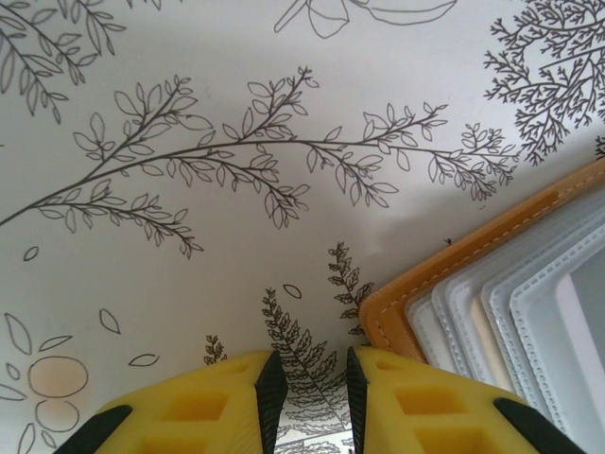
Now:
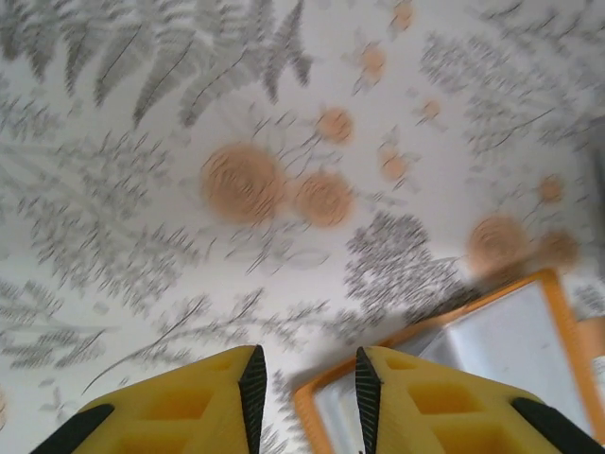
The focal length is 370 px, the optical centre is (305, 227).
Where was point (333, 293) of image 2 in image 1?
[459, 89]
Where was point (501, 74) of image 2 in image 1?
out of view
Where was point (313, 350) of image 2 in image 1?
[411, 206]
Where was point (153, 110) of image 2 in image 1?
out of view
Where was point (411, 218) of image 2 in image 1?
out of view
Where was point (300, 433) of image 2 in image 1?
hidden
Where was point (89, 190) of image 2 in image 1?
out of view
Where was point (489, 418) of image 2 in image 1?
on the gripper
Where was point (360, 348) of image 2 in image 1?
on the gripper
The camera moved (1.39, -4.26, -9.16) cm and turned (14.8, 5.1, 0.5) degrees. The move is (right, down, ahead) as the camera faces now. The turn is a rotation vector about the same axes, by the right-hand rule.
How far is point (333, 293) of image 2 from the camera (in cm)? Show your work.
Match in image 1: (459, 89)
Lens distortion: small
With the camera's turn undone = (459, 89) rotated by (-14.8, -5.1, -0.5) degrees = (413, 192)
Parallax in y = 192 − 293 = -101 px
Pixels from centre = 192 − 227 = -35 px
Depth = (focal length × move down − pixels from centre × move ahead) / parallax = (370 × (-4.26) − (-35) × (-9.16)) / (-101) = (-1576.2 − 320.6) / (-101) = -1896.8 / (-101) = 18.8 cm
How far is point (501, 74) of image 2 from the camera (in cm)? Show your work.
Match in image 1: out of view, so can't triangulate
Depth by eye ≈ 21.9 cm
